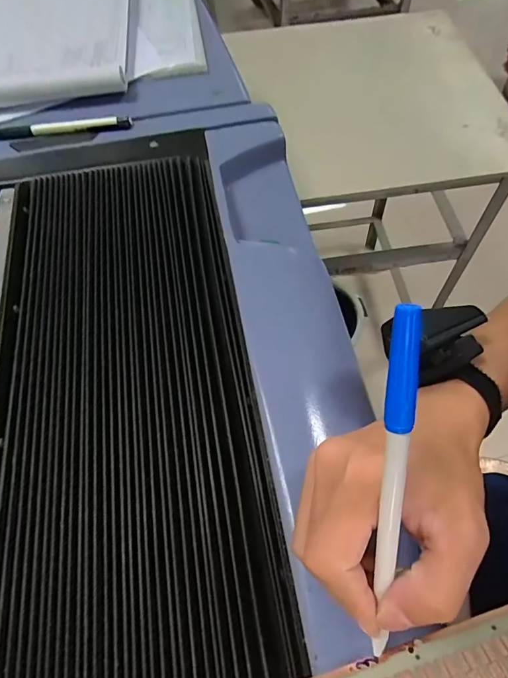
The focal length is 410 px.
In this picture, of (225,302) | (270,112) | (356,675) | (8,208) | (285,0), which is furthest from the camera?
(285,0)

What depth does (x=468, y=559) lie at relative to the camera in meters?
0.166

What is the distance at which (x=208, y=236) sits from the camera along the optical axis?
1.147 ft

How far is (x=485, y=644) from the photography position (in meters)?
0.195

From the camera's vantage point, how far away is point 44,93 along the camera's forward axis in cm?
44.9

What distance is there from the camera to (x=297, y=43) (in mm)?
941

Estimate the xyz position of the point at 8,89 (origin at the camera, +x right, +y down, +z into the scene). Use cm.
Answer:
(-25.7, -26.1, 45.9)

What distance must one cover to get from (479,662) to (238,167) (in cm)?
40.2

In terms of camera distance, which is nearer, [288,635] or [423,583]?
[423,583]

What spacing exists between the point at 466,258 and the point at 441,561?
2.828 ft

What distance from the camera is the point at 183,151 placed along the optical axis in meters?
0.422

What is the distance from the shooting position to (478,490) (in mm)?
194

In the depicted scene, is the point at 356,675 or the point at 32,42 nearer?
the point at 356,675

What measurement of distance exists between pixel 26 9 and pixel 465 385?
64.4 centimetres

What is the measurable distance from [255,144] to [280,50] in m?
0.646

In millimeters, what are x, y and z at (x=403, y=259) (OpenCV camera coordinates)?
(319, -165, 878)

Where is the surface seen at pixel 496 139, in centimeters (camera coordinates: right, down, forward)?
(42.9, -34.8, 73.9)

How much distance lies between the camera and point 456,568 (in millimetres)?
164

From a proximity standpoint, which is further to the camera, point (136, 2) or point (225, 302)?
point (136, 2)

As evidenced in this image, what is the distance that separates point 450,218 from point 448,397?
0.850 m

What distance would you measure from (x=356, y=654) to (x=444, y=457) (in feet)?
0.357

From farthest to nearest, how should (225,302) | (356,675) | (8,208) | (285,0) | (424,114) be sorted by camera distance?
(285,0), (424,114), (8,208), (225,302), (356,675)

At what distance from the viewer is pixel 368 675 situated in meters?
0.191
